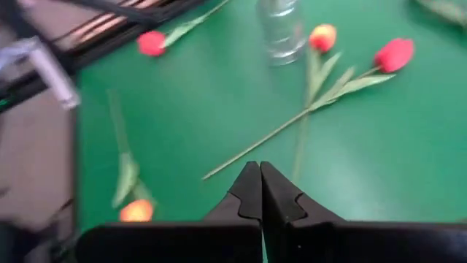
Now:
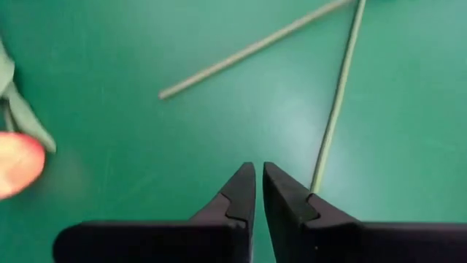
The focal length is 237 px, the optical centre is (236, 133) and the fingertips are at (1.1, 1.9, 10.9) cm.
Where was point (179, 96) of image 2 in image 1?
[212, 177]
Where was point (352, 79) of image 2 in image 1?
[303, 166]
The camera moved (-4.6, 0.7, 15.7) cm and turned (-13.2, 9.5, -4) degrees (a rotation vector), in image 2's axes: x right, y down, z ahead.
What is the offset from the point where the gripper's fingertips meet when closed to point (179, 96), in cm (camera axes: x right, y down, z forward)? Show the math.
Same point in image 1: (212, 177)
Lens distortion: small
Without the rotation = (212, 177) rotated by (13.2, -9.5, 4) degrees = (171, 119)
Shift in y = 119 - 96 = 23 px
Pixels from centre = 119 - 133 = -14 px
Depth = (focal length · move down - pixels from centre · move ahead) / shift = (237 · 0.7 - (-14) · 15.7) / 23 = (165.9 - (-219.8)) / 23 = 385.7 / 23 = 16.8 cm
Right of the camera = (x - centre x) · depth / focal length = (179 - 236) · 16.8 / 237 = -4.0 cm
Down from the camera = (y - centre y) · depth / focal length = (96 - 133) · 16.8 / 237 = -2.6 cm
From the fingertips = (right, down, depth) - fingertips = (-4.0, -2.6, 16.8) - (1.1, 1.9, 10.9) = (-5.1, -4.5, 5.9) cm
Between the fingers? no
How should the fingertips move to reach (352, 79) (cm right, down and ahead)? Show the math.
Same point in image 1: (303, 166)
Lens distortion: small
Without the rotation = (303, 166) rotated by (13.2, -9.5, 4) degrees = (261, 114)
Shift in x = 261 - 352 = -91 px
Pixels from centre = 261 - 236 = 25 px
Depth = (focal length · move right - pixels from centre · move ahead) / shift = (237 · (-4.6) - 25 · 15.7) / (-91) = (-1090.2 - 392.5) / (-91) = -1482.7 / (-91) = 16.3 cm
Right of the camera = (x - centre x) · depth / focal length = (352 - 236) · 16.3 / 237 = 8.0 cm
Down from the camera = (y - centre y) · depth / focal length = (79 - 133) · 16.3 / 237 = -3.7 cm
From the fingertips = (right, down, depth) - fingertips = (8.0, -3.7, 16.3) - (1.1, 1.9, 10.9) = (6.9, -5.6, 5.4) cm
Between the fingers? no
